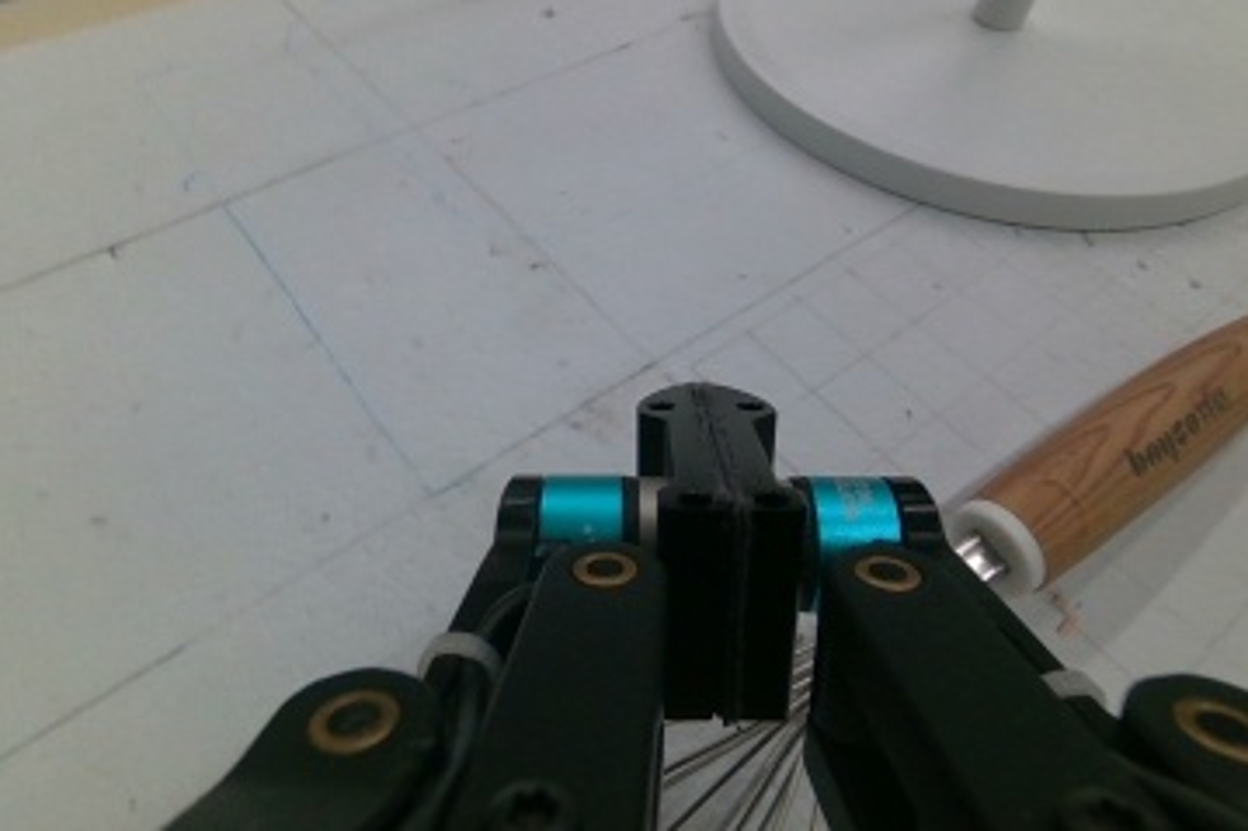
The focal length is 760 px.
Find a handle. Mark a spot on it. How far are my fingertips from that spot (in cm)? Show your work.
Where the fingertips would meet: at (690, 463), depth: about 11.4 cm
Handle: at (1141, 443), depth: about 15.7 cm
Forward = object depth - fingertip depth = 15.7 - 11.4 = 4.3 cm
Right of the fingertips: about 9.9 cm
Down from the fingertips: about -0.1 cm
Total distance = sqrt(forward^2 + right^2 + down^2) = sqrt(4.3^2 + 9.9^2 + (-0.1)^2) = 10.8 cm
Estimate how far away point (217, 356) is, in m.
0.190
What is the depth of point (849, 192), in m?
0.234
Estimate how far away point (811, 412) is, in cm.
18.4
